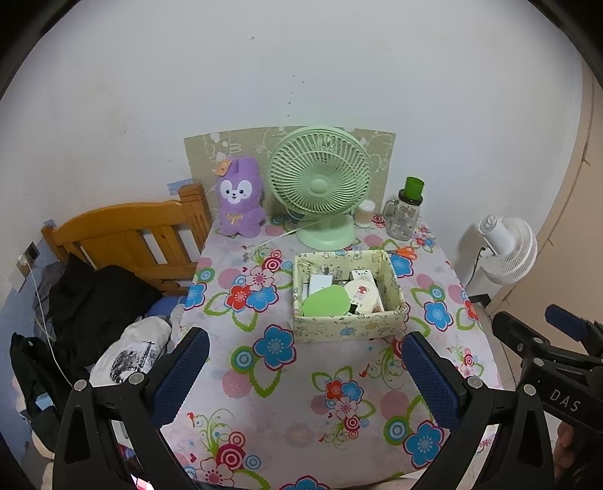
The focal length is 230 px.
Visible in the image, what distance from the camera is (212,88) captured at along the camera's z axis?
0.43 m

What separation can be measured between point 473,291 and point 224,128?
1.61 meters

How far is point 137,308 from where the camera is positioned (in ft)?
2.37

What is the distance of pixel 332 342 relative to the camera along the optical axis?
0.44 m

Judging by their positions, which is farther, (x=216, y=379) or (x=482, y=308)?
(x=482, y=308)

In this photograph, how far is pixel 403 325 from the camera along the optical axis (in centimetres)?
45.8

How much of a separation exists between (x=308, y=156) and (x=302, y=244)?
11.09 inches

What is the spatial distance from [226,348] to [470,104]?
95.2 centimetres

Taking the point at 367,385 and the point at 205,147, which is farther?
the point at 205,147

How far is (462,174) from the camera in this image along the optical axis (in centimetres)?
64.1

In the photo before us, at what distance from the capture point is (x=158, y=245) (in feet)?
2.41

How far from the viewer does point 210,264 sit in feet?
1.91

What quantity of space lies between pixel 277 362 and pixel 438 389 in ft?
1.25

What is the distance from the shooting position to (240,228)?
630mm

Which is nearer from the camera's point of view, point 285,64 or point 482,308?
point 285,64

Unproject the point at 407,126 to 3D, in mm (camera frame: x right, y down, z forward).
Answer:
(301, -396, 535)

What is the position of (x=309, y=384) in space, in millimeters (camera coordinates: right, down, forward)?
(10, 220, 378)

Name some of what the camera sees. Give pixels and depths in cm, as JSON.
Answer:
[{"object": "pale yellow printed fabric box", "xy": [348, 325], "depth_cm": 38.2}, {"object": "round cream tin", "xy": [359, 296], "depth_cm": 43.2}, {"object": "mint green desk fan", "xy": [319, 185], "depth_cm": 43.6}, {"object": "flat green oval case", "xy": [325, 301], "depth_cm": 44.0}, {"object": "flowered-cloth counter", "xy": [241, 381], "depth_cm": 37.8}]
